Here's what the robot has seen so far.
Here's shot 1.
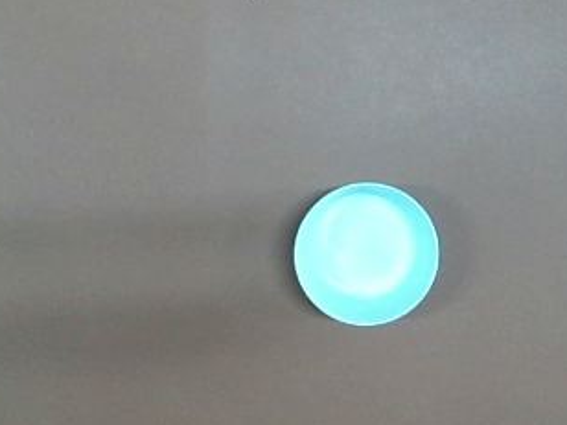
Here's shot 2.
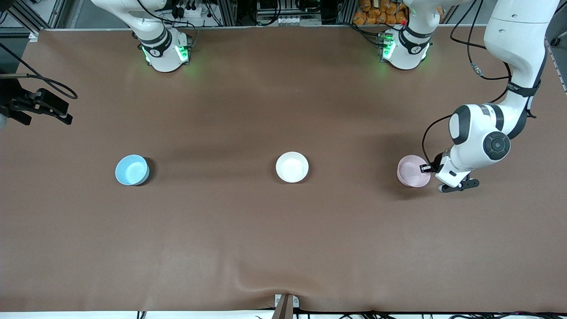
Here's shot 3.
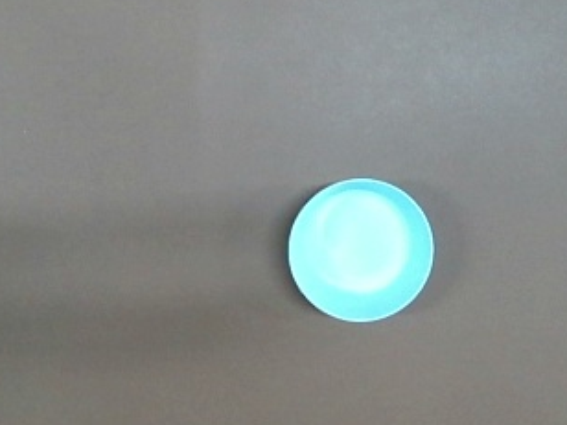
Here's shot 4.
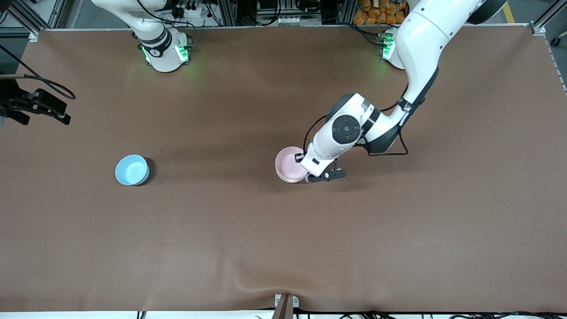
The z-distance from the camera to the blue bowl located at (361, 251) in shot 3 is 610 millimeters.
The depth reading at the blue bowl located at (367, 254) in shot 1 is 612 millimeters.
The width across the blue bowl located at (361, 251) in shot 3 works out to 123 millimeters.
